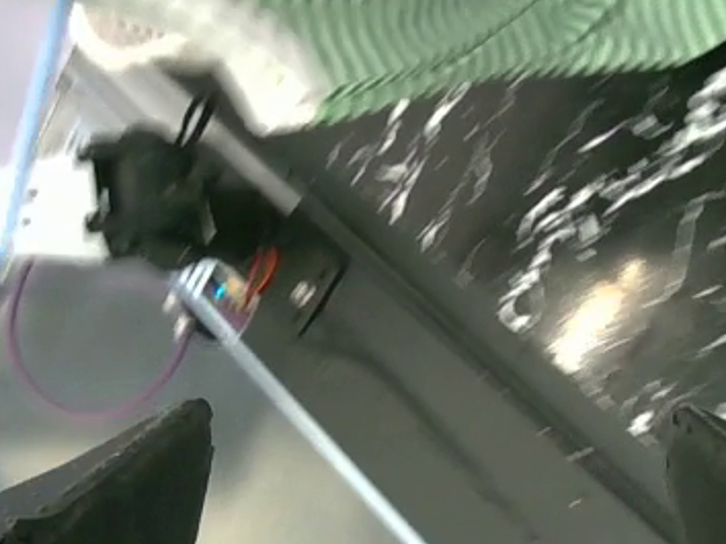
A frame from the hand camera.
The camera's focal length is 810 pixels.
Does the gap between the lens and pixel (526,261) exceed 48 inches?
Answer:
No
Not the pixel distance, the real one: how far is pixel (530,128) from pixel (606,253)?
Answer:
3.9 inches
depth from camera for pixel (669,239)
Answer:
18.2 inches
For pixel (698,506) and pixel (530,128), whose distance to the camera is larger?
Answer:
Pixel (530,128)
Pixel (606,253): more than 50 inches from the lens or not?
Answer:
No
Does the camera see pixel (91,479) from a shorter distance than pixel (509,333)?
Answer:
Yes
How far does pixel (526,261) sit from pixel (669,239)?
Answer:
3.7 inches
